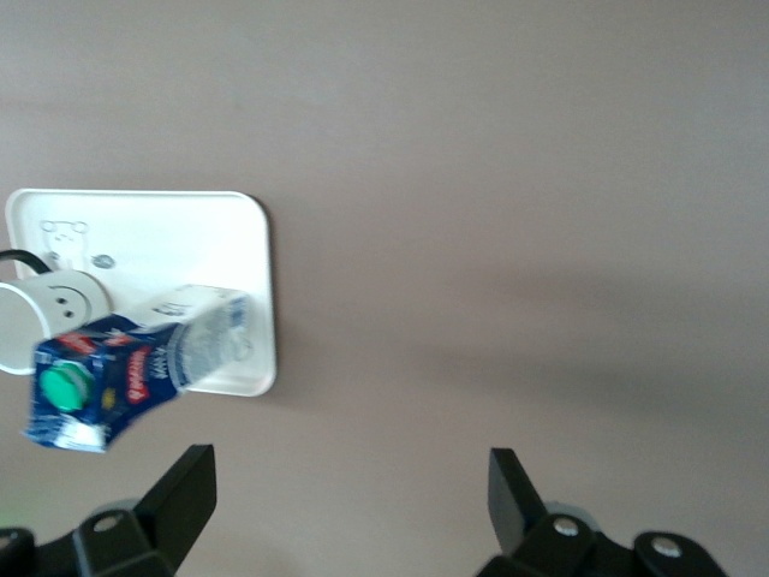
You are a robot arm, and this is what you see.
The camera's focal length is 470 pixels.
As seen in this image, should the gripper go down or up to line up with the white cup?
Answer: up
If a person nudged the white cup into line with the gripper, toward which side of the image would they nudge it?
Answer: right
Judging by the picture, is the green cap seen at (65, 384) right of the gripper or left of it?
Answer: left
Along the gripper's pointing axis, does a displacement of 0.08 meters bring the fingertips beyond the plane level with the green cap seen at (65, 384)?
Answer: no
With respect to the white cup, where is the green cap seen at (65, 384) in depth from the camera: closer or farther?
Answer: closer
